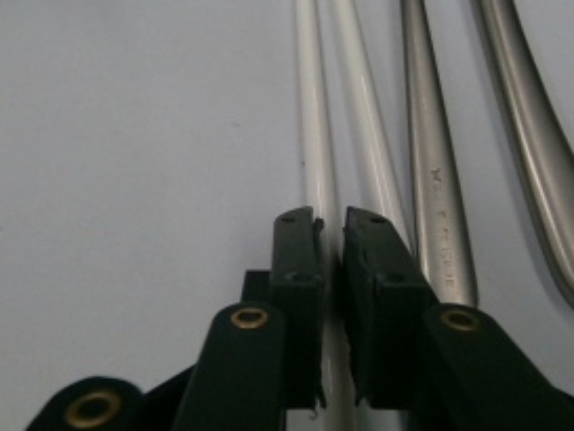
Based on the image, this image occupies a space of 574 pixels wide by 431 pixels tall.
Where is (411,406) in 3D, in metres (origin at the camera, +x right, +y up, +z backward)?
(0.019, -0.029, -0.070)

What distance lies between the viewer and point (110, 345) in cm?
10.4

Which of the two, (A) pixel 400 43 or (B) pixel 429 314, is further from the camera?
(A) pixel 400 43

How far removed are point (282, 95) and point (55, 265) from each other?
0.074m

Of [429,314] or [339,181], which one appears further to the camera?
[339,181]

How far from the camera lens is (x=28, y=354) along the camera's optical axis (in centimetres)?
10.4

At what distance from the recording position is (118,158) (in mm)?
122

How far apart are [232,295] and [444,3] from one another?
0.357ft

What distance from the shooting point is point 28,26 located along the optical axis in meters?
0.138

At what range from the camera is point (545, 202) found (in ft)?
0.374

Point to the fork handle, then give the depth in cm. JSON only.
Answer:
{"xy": [436, 171], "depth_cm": 11.8}

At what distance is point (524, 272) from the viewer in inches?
4.33

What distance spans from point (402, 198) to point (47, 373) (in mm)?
94

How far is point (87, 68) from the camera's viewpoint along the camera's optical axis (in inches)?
5.22

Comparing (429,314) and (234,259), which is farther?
(234,259)

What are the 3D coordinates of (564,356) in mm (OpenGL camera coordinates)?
(62, -32, -103)

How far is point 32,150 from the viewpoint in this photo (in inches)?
4.84

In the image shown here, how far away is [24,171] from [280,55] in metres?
0.078
